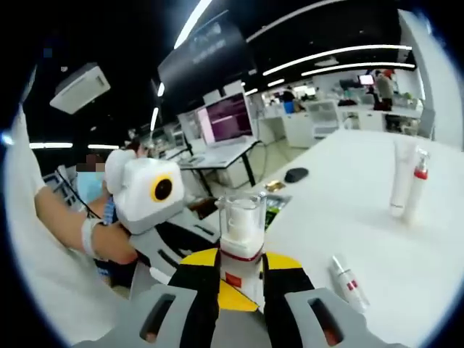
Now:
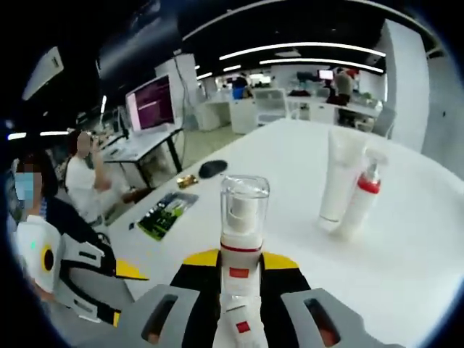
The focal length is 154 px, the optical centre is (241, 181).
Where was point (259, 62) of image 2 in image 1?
[301, 74]
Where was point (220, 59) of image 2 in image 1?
[264, 74]
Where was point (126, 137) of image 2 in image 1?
[190, 150]
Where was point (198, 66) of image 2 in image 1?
[243, 83]
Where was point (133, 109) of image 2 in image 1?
[205, 123]
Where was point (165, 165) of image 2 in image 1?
[227, 177]
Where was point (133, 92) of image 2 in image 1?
[204, 107]
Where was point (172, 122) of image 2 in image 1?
[250, 134]
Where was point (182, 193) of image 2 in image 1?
[273, 195]
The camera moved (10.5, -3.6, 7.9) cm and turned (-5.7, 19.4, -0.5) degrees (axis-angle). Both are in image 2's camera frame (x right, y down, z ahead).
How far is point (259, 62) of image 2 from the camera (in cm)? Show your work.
Same point in image 1: (301, 74)
Lens distortion: too large to triangulate
Depth ≈ 384.0 cm
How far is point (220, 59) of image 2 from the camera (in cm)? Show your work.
Same point in image 1: (264, 74)
Lens distortion: too large to triangulate
Depth ≈ 375.5 cm
